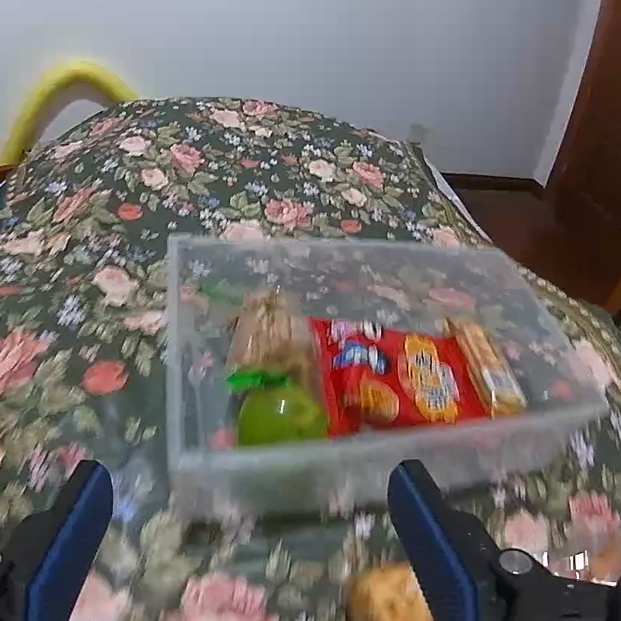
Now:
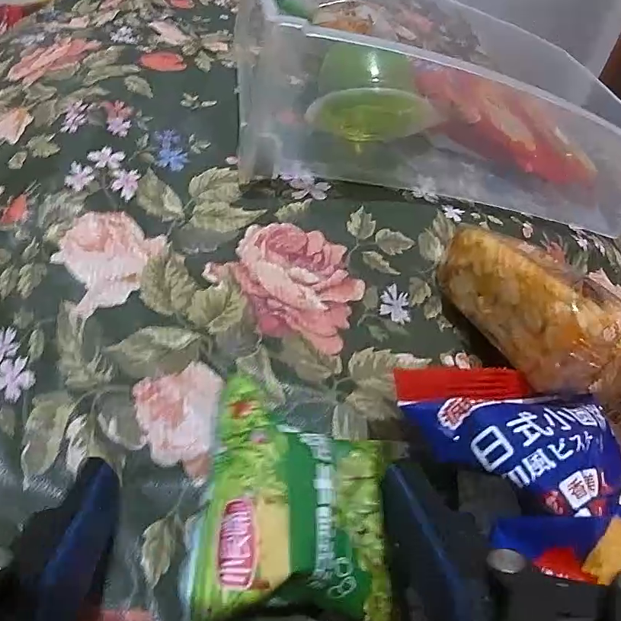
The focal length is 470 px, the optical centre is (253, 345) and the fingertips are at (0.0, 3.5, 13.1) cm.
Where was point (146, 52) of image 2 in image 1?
[90, 362]
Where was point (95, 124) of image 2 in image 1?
[55, 481]
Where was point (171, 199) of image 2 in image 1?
[127, 551]
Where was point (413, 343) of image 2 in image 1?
out of view
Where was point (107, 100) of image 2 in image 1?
[62, 444]
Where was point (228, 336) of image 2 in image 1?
out of view
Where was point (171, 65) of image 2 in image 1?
[113, 380]
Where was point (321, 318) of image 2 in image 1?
out of view
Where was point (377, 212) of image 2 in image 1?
[293, 546]
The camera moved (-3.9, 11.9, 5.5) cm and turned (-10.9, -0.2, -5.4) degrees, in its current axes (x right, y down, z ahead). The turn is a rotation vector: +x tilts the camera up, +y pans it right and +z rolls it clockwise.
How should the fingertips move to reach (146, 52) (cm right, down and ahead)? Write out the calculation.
In image 1: (90, 362)
Lens distortion: too large to triangulate
Depth by eye ≈ 23.4 cm
Right of the camera ≈ -6.3 cm
Down from the camera ≈ -17.3 cm
From the fingertips = (right, down, depth) − fingertips = (-6.3, -17.3, 23.4) − (0.0, 3.5, 13.1) = (-6.3, -20.8, 10.3) cm
If I closed now, would that point be between the fingertips? no
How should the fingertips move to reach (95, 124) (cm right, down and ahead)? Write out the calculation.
In image 1: (55, 481)
Lens distortion: too large to triangulate
Depth by eye ≈ 19.4 cm
Right of the camera ≈ -7.4 cm
Down from the camera ≈ -10.3 cm
From the fingertips = (right, down, depth) − fingertips = (-7.4, -10.3, 19.4) − (0.0, 3.5, 13.1) = (-7.4, -13.8, 6.3) cm
If I closed now, would that point be between the fingertips? no
